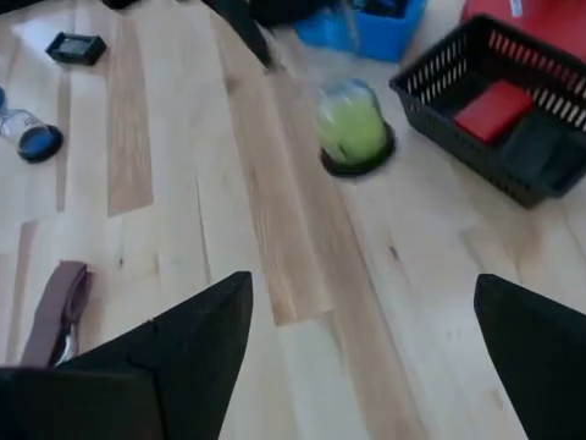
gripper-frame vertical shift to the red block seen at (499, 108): 2.9 centimetres up
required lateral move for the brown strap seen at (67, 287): left
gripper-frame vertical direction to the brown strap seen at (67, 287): down
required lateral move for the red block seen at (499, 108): right
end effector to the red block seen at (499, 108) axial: 24.9 centimetres
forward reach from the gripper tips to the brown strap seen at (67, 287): 17.7 centimetres
